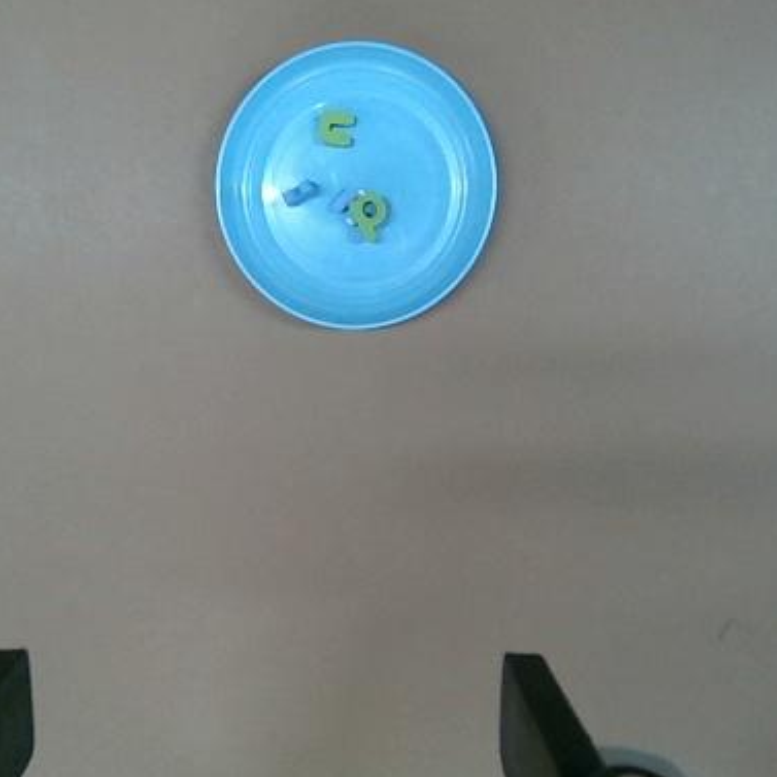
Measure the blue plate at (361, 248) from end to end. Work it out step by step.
True size ≈ 20.0 cm
Edge pixels: (356, 42), (356, 328)
Apparent size = 328 − 42 = 286 px
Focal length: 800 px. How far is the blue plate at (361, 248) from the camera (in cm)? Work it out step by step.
Distance from the camera = focal length × true size / apparent size = 800 × 20.0 / 286 = 55.9 cm
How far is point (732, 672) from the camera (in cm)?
64.9
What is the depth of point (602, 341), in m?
0.606
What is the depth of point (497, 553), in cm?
63.5
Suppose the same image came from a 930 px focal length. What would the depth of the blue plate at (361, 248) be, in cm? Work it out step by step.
Distance from the camera = focal length × true size / apparent size = 930 × 20.0 / 286 = 65.0 cm
